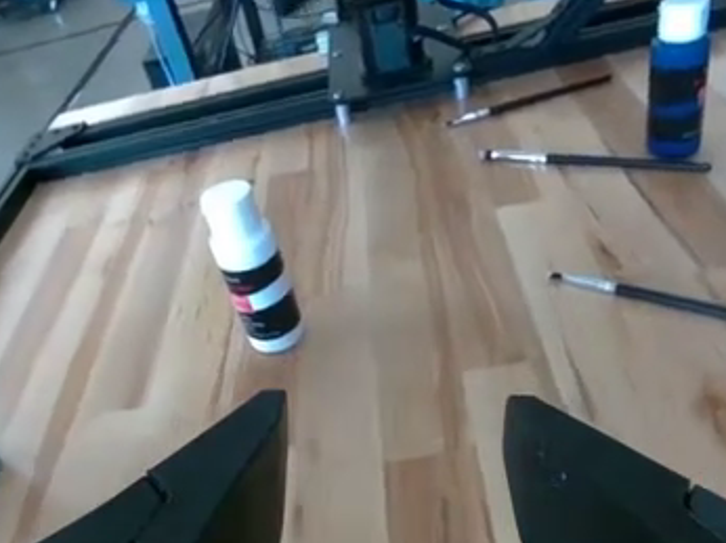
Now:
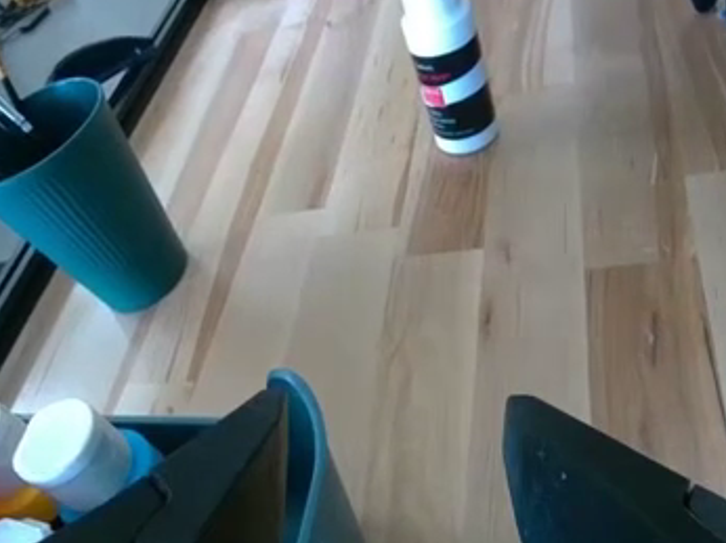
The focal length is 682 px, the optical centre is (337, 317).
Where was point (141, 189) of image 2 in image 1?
out of view
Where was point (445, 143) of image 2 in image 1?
[257, 343]
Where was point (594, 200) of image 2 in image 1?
[389, 395]
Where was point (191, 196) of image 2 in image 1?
[7, 395]
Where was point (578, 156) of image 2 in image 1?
[374, 353]
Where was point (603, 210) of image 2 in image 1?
[396, 405]
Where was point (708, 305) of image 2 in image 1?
[486, 491]
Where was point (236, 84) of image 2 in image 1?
[58, 279]
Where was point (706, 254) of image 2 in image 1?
[482, 443]
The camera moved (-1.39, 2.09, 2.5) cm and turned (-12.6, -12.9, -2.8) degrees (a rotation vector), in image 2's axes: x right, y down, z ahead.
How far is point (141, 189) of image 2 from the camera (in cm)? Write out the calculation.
In image 1: out of view, so can't triangulate
Depth ≈ 34.8 cm
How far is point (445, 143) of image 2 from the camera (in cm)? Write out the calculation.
In image 1: (257, 343)
Lens distortion: small
Without the rotation = (257, 343) rotated by (12.6, 12.9, 2.8) degrees = (414, 191)
Parallax in y = 191 - 143 = 48 px
Pixels from centre = 191 - 317 = -126 px
Depth = (focal length × move down - pixels from centre × move ahead) / parallax = (682 × 2.09 - (-126) × 2.5) / 48 = (1425.38 - (-315)) / 48 = 1740.38 / 48 = 36.3 cm
